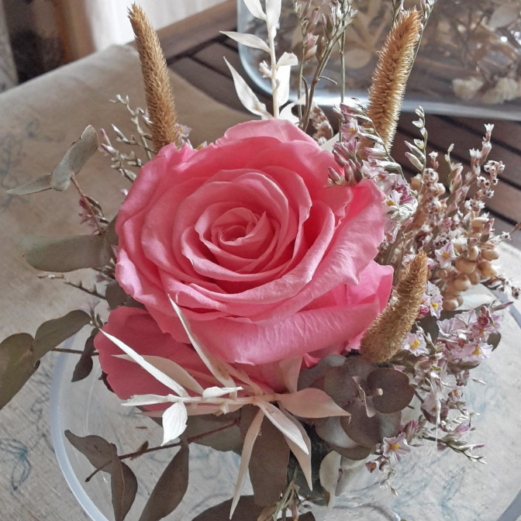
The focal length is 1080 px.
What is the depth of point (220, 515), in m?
0.285
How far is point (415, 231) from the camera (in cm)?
27.6
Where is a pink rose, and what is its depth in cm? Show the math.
Position in the image: (254, 245)
Edge pixels: (122, 208), (389, 287)
Span in the image = √((389 - 122)² + (287 - 208)²) = 278 px
Real span ≈ 6.4 cm
Distance = focal length × real span / span in the image = 1080 × 6.4 / 278 = 24.9 cm
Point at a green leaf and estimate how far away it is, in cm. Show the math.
Position in the image: (112, 467)
Edge pixels: (87, 435), (129, 508)
Span in the image = √((129 - 87)² + (508 - 435)²) = 84 px
Real span ≈ 2.2 cm
Distance = focal length × real span / span in the image = 1080 × 2.2 / 84 = 28.3 cm
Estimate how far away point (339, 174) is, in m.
0.249
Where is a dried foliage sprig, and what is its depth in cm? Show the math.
Position in the image: (155, 81)
Edge pixels: (138, 5), (169, 143)
Span in the image = √((169 - 138)² + (143 - 5)²) = 141 px
Real span ≈ 3.4 cm
Distance = focal length × real span / span in the image = 1080 × 3.4 / 141 = 26.0 cm
